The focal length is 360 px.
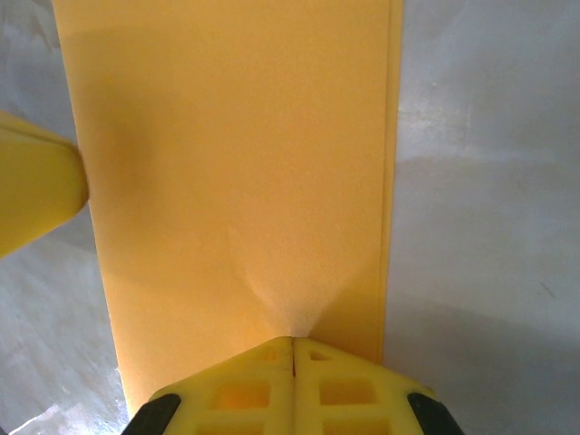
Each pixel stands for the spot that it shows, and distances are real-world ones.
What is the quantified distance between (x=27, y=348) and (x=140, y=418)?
19.4 centimetres

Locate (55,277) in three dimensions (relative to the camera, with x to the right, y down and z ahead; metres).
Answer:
(-0.105, 0.025, 0.158)

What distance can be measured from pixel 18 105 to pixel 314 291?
0.136 meters

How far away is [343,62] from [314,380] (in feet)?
0.202

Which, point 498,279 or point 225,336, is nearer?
point 498,279

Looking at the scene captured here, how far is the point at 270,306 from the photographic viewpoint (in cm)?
9.4

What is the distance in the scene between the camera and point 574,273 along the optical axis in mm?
57

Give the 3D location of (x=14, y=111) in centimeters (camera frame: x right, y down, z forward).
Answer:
(-10.8, -4.3, 13.9)

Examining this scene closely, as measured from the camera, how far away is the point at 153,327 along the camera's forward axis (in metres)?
0.125

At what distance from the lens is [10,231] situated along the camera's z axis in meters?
0.069

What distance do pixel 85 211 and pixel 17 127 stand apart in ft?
0.171

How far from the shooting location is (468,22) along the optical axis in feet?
0.184

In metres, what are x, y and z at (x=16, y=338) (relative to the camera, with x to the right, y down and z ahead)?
(-0.160, 0.068, 0.206)

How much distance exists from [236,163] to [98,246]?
76mm

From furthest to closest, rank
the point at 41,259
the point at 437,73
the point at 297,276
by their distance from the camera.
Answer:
the point at 41,259, the point at 297,276, the point at 437,73

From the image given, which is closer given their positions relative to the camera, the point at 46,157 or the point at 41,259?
the point at 46,157

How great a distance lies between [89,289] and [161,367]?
0.150 feet

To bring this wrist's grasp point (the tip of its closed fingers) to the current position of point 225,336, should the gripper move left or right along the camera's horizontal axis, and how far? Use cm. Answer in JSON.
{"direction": "left", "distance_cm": 2.0}

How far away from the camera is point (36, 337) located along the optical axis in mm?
188

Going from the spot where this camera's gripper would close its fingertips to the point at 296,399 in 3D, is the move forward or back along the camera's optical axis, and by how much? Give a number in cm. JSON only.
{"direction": "back", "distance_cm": 3.1}

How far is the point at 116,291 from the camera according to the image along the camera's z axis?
0.433 feet

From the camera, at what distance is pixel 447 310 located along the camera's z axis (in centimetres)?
7.0

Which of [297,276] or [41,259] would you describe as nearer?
[297,276]

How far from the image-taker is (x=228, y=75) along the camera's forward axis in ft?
0.269

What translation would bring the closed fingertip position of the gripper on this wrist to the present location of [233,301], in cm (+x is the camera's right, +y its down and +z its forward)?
(-1.7, -1.3, 0.7)

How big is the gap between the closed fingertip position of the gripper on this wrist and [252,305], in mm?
17

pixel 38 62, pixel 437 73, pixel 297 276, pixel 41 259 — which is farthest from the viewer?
pixel 41 259
